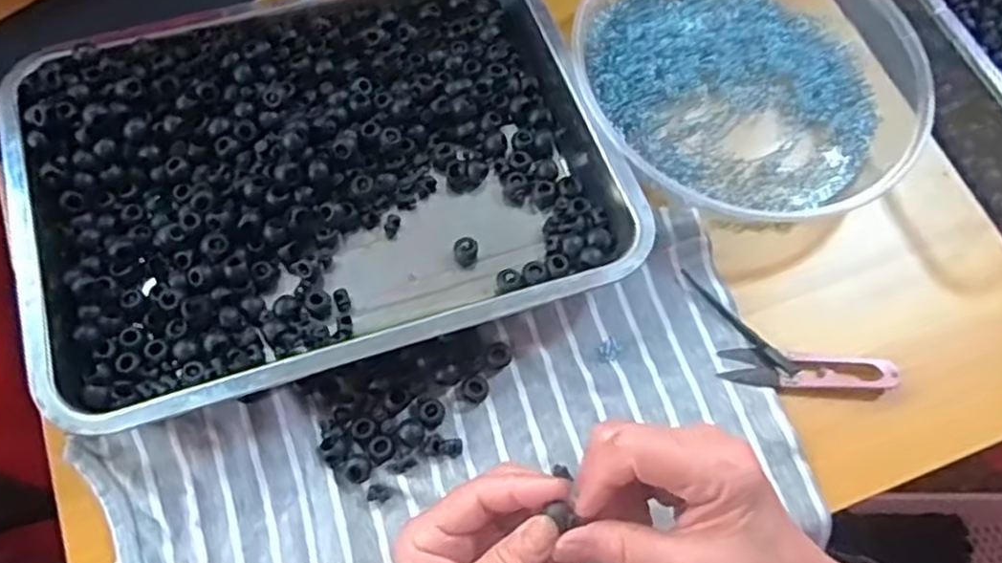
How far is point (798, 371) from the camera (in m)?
0.428
